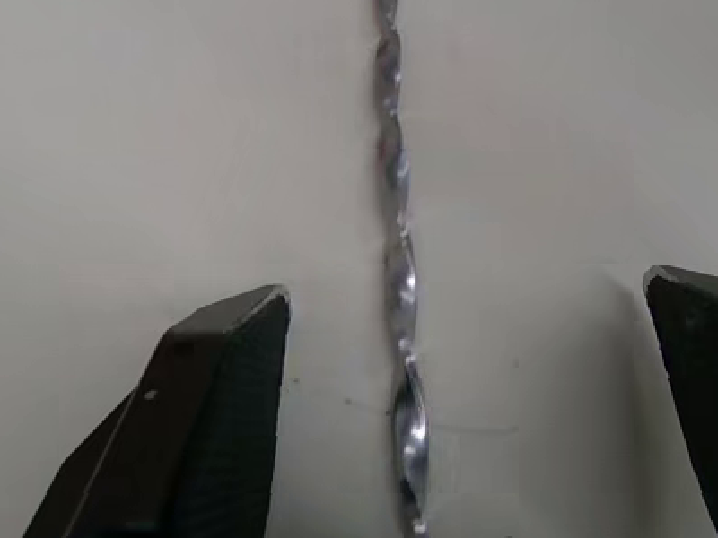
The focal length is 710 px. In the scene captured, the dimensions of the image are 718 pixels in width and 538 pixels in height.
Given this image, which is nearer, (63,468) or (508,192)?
(63,468)

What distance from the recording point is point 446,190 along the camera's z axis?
0.114m

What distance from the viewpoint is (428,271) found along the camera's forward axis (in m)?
0.110

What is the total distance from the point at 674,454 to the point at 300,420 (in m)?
0.054

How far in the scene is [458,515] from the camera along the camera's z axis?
9.8cm

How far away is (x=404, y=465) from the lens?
10.0 cm

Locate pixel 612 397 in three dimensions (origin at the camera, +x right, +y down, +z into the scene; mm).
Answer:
(37, 19, 102)

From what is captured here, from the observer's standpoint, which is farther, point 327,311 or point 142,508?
point 327,311

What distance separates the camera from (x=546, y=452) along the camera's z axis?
3.94 inches

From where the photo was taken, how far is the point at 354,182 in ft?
0.382

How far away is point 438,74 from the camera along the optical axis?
122 mm

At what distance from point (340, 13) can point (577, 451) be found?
0.281 ft

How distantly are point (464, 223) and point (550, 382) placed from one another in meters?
0.028

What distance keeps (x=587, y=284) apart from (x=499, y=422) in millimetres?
25

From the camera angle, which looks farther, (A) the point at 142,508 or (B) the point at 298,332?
(B) the point at 298,332

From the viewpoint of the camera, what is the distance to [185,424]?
0.066m

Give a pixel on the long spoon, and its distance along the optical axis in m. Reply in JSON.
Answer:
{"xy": [395, 217], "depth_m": 0.113}

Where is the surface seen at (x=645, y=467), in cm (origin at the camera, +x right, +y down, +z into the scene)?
(4.0, 2.8, 9.9)
